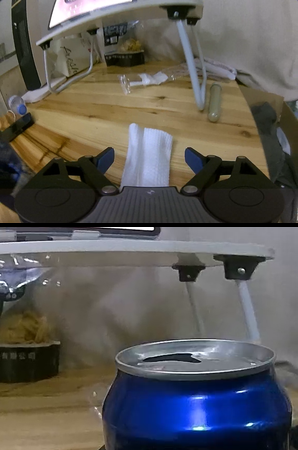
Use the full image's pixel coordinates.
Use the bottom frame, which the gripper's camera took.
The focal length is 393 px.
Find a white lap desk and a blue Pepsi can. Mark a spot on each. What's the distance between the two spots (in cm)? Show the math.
White lap desk: pixel (62, 254), depth ≈ 36.1 cm
Blue Pepsi can: pixel (196, 418), depth ≈ 10.0 cm
Offset across the image ≈ 17.8 cm
Depth offset = 36.1 − 10.0 = 26.1 cm
Straight-line distance = √(offset across the image² + depth offset²) = √(17.8² + 26.1²) = 31.6 cm
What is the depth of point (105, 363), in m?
0.779
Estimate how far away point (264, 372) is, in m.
0.110
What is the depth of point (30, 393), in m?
0.573
